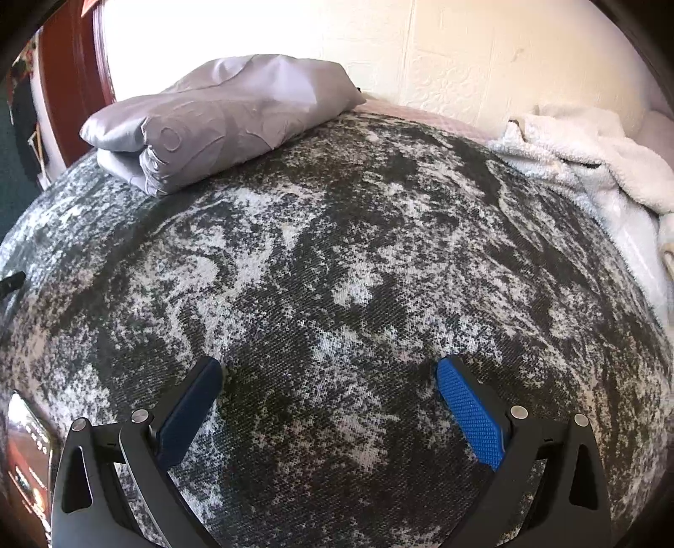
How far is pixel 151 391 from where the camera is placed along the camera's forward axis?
97 millimetres

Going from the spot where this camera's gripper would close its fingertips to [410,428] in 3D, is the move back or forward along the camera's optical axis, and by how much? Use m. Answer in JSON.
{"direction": "back", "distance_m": 0.034}

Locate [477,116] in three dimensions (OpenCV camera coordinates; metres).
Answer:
(0.329, -0.380, 0.424)

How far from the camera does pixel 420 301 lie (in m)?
0.131

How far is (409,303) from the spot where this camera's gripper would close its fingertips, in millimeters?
48

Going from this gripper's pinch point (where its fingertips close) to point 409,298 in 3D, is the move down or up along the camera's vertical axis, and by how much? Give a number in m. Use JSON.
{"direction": "up", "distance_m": 0.030}

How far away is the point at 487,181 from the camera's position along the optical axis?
21.6cm

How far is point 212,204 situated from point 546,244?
0.285m

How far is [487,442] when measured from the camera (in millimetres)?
59

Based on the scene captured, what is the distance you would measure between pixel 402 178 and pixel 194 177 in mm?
174

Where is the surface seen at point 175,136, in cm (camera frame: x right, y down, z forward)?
(-10.5, -10.1, 13.1)

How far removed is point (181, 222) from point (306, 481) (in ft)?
0.603

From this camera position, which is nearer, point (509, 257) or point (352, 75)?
point (509, 257)

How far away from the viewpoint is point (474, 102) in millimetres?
401

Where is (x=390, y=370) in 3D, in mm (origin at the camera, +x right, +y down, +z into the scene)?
(26, 38, 110)

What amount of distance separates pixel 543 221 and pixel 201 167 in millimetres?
315

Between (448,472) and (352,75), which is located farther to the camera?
(352,75)

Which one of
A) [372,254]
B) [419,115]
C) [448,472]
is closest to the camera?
[448,472]

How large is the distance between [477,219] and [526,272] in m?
0.057

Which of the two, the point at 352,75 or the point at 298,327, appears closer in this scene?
the point at 298,327

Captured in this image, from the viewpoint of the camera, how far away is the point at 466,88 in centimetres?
38.2

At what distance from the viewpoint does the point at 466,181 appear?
0.209 metres

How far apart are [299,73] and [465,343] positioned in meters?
0.334

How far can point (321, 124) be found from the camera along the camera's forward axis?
0.279 meters

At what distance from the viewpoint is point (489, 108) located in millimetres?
396

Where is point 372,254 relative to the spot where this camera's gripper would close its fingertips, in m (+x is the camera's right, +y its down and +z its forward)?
(0.023, -0.054, 0.020)

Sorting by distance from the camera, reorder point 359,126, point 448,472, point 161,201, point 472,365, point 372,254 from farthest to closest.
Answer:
1. point 359,126
2. point 161,201
3. point 372,254
4. point 472,365
5. point 448,472
